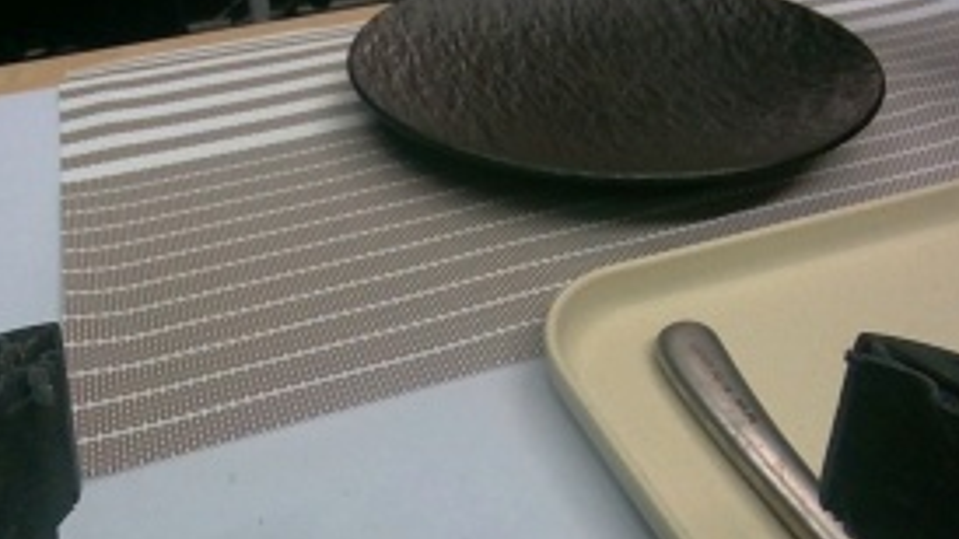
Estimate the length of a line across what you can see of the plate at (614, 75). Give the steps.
Physical size ≈ 20.2 cm
Edges: (348, 73), (880, 73)
Size in pixels = 880 - 348 = 532 px
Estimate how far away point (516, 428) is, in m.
0.195
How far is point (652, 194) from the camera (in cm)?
27.0
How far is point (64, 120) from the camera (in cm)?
33.9
